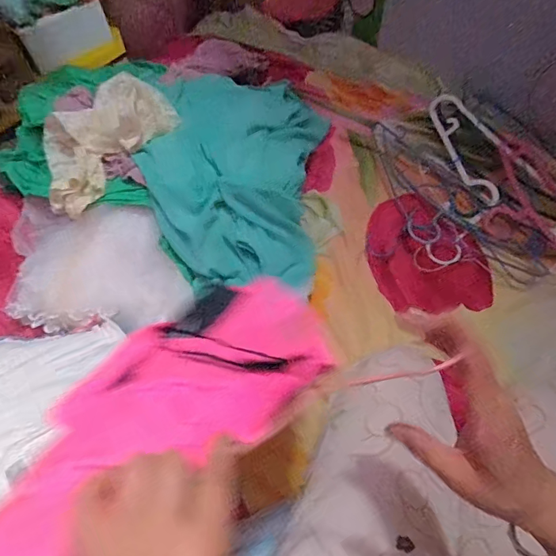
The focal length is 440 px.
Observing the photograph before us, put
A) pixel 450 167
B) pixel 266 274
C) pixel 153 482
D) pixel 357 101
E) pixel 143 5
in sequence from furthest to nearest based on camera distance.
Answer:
pixel 143 5, pixel 357 101, pixel 450 167, pixel 266 274, pixel 153 482

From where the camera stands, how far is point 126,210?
25.94 inches

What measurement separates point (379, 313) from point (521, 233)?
0.862 ft

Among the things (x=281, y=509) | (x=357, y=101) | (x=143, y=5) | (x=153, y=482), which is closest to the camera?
(x=153, y=482)

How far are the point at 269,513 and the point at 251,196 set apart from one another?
0.437 meters

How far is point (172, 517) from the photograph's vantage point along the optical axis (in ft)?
0.682

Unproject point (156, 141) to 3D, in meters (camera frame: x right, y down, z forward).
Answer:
(-0.187, -0.209, 0.670)

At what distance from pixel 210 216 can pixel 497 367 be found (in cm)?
44.1

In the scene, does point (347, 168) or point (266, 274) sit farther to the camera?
point (347, 168)

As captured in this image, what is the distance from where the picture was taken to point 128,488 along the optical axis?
21.5cm

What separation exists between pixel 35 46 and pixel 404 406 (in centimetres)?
175.6

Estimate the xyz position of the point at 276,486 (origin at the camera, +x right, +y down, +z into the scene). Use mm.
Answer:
(-2, 284, 592)

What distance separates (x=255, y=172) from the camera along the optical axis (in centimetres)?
65.3

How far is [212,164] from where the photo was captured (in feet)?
2.150

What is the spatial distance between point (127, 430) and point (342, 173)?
0.592 m

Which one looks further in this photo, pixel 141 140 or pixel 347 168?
pixel 347 168

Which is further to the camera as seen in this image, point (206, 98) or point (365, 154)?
point (365, 154)

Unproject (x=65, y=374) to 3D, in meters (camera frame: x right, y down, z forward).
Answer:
(-0.270, 0.123, 0.553)

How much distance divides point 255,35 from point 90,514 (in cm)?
98.4

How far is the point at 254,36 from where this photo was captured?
3.128 feet

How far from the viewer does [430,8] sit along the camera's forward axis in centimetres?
78.5

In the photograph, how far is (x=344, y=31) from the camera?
875 millimetres

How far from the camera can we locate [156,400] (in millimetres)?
370
